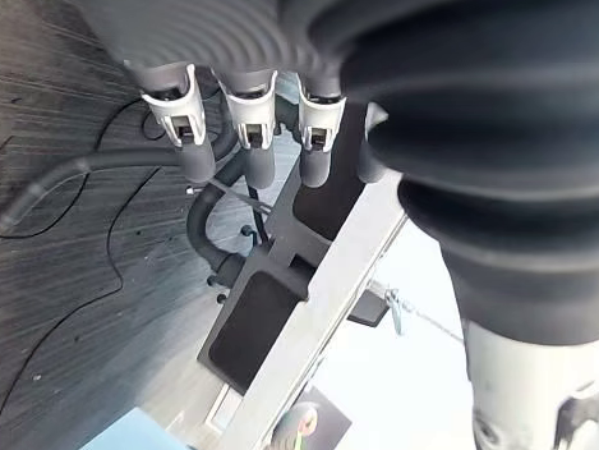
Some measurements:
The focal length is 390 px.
Operator: In three-dimensional space, how far apart are pixel (433, 230) and pixel (514, 428)? (Unit: mm)
Robot: 81 mm.
Operator: How far is pixel (492, 26) located from pixel (341, 69)? (Unit: mm)
Robot: 25 mm.
Operator: So how far away from us is pixel (433, 230) in this picture? (Unit: mm)
Robot: 63 mm.
Operator: In this picture, how far from the camera is pixel (492, 26)? (Unit: mm)
Robot: 39 mm.
Operator: Who is nearer to the camera, pixel (268, 405) or pixel (341, 69)?
Robot: Pixel (341, 69).
Operator: From this vantage point, how far off is pixel (526, 345)? (Unit: mm)
Robot: 70 mm.
